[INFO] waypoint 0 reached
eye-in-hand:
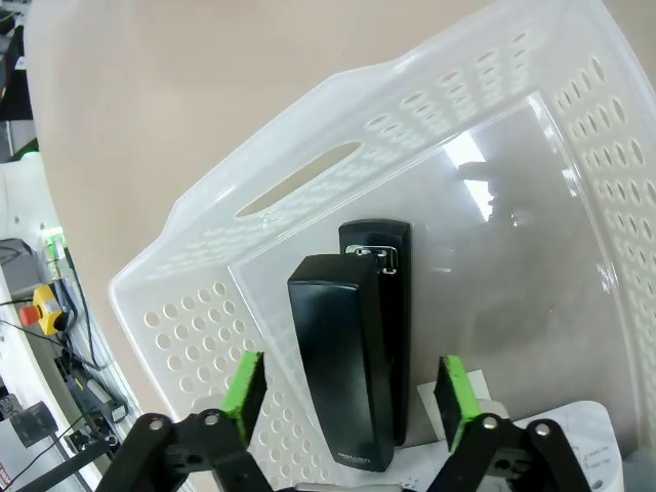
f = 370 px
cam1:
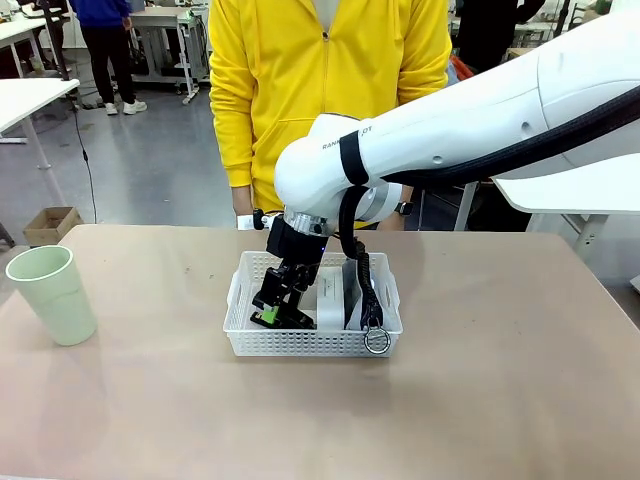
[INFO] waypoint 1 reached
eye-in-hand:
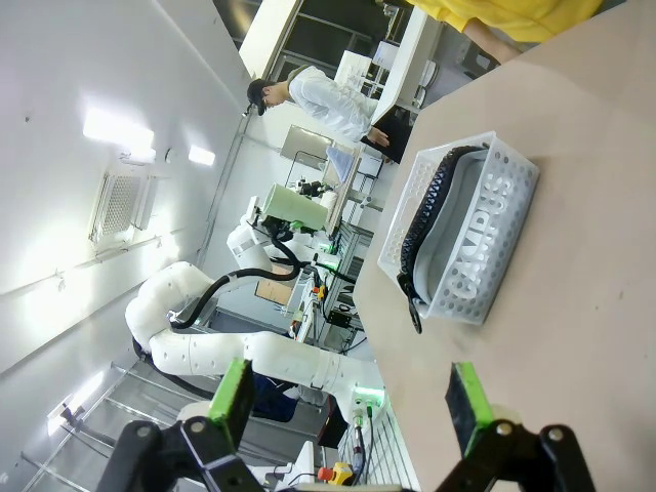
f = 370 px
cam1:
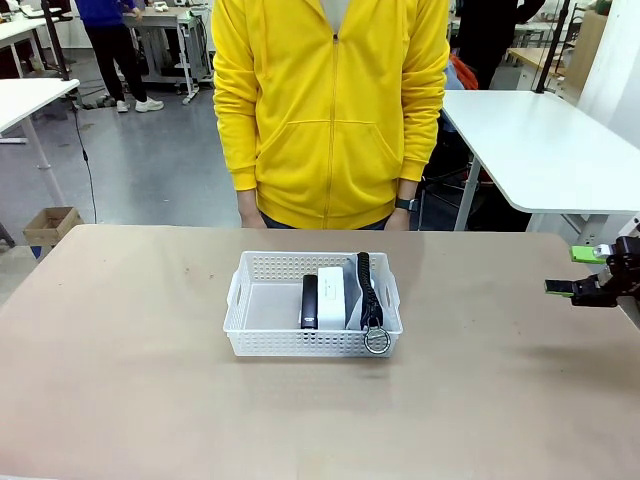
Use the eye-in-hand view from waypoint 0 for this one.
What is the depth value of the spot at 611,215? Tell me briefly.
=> Depth: 0.12 meters.
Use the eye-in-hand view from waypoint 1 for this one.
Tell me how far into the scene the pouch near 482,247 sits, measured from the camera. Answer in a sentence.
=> I'd estimate 0.37 meters.
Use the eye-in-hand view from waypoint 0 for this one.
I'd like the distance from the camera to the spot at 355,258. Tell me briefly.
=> Depth: 0.14 meters.
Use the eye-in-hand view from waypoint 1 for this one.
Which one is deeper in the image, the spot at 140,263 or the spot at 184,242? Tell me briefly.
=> Farther: the spot at 184,242
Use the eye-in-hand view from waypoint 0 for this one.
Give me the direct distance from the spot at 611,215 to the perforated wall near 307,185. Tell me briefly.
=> ~0.12 meters
